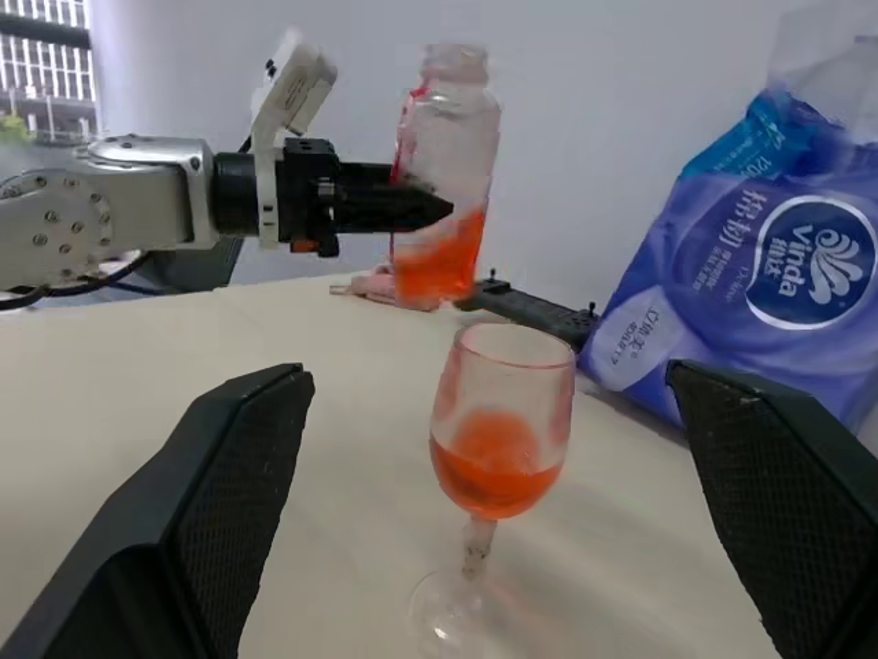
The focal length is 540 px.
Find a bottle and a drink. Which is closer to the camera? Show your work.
Bottle: at (449, 124), depth: about 31.4 cm
Drink: at (489, 472), depth: about 25.3 cm
Compare the depths: 25.3 < 31.4
Closer to the camera: drink
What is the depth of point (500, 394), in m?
0.244
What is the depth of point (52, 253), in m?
0.262
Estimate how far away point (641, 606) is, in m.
0.331
